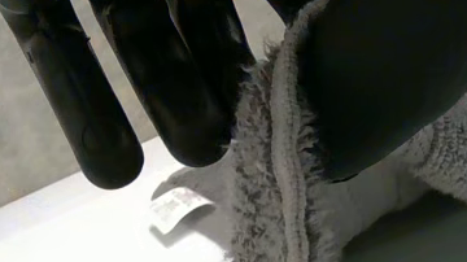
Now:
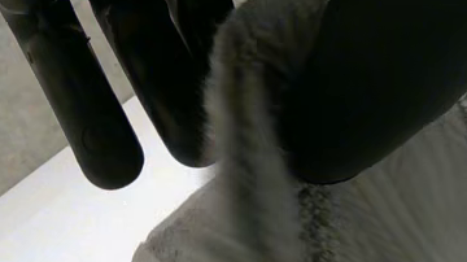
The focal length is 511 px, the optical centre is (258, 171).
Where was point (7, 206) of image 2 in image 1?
[78, 184]
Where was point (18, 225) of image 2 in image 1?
[83, 203]
